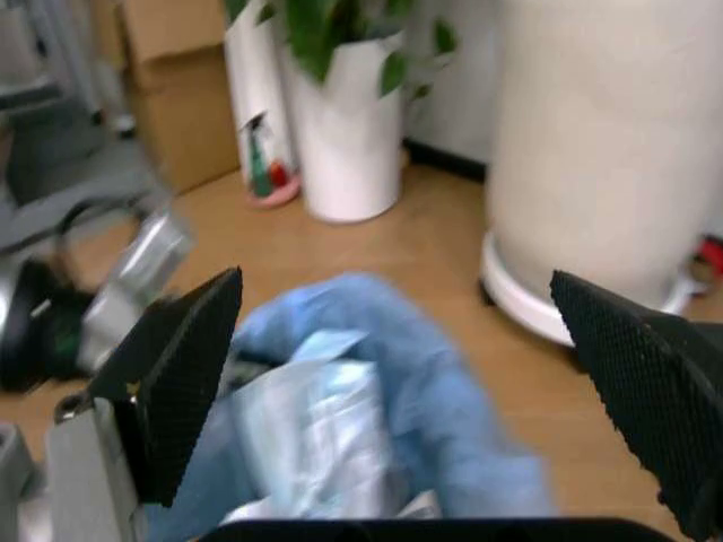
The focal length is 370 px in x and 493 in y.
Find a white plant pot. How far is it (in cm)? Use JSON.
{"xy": [347, 129], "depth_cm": 108.4}
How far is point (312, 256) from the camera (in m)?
1.11
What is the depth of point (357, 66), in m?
1.01
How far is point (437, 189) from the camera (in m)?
1.34
